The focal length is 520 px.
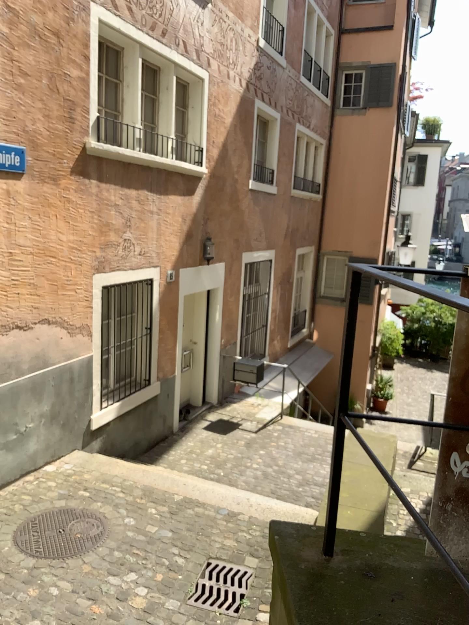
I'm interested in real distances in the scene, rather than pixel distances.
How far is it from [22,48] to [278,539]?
428 centimetres

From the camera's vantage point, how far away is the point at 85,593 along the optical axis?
135 inches

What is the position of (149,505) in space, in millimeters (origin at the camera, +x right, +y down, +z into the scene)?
(-768, 1730, 4637)

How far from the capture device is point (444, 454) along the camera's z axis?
159 centimetres

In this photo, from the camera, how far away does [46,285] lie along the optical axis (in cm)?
490

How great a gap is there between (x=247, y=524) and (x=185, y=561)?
0.70m

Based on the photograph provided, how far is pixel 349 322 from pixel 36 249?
12.8 ft

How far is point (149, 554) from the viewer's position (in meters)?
3.95

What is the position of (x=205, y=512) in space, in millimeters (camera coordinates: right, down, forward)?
(-264, 1763, 4555)

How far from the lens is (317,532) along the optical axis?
1709mm

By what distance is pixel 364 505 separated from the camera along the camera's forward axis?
4051 millimetres

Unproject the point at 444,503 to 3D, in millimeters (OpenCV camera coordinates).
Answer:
(649, 597, 1621)

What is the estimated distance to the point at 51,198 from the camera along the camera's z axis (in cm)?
482

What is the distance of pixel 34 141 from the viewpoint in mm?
4535

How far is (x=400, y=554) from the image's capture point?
1.65 metres
